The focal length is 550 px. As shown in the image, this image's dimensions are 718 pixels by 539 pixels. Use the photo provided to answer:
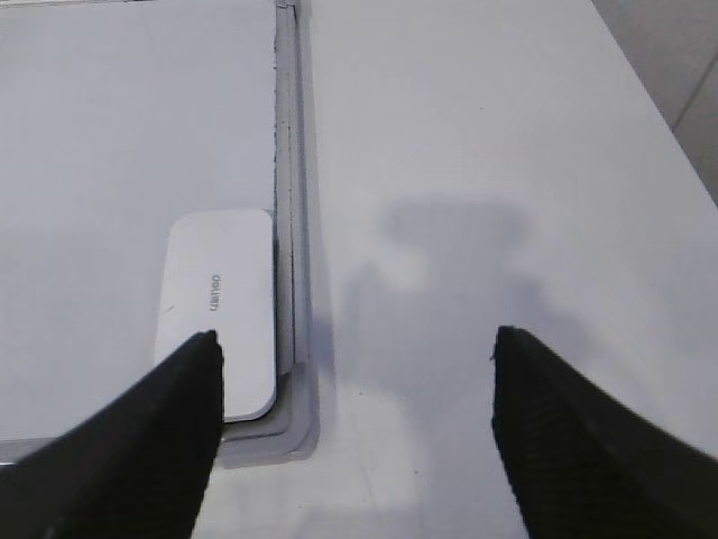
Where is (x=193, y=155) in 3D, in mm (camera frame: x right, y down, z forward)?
(-124, -69, 408)

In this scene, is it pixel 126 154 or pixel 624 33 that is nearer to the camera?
pixel 126 154

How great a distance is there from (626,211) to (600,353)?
0.117 m

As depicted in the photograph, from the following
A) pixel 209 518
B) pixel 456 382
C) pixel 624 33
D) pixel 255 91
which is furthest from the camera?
pixel 624 33

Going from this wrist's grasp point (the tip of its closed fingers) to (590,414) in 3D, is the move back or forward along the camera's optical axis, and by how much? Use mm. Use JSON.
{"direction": "back", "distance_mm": 38}

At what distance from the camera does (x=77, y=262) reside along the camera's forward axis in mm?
353

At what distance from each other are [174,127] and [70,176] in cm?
8.2

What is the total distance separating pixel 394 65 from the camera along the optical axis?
1.581 feet

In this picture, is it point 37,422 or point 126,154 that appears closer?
point 37,422

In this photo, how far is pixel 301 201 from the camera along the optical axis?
38.2cm

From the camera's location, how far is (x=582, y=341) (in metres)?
0.329

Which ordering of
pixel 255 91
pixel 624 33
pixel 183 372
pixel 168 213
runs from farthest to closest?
pixel 624 33
pixel 255 91
pixel 168 213
pixel 183 372

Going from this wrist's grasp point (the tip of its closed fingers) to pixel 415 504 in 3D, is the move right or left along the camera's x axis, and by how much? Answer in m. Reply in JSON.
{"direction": "right", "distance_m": 0.028}

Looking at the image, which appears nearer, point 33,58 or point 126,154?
point 126,154

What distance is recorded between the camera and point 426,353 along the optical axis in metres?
0.324

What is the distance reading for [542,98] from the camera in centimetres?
45.9

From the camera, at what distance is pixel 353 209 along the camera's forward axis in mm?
387

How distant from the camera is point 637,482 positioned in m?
0.066

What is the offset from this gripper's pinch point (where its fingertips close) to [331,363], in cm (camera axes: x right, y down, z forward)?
(-1.6, 4.1, 19.8)

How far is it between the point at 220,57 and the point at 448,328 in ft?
1.021

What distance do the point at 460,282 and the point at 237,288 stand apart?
141 mm

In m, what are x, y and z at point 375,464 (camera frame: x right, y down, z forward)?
(0.007, 0.112, 0.287)

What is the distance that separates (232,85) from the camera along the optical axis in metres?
0.455

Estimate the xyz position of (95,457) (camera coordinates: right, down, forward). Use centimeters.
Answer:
(-3.5, 2.8, 7.4)

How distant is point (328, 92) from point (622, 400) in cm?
31.5

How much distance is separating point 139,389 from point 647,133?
0.446 metres

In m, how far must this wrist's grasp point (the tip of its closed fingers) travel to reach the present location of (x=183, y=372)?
0.038
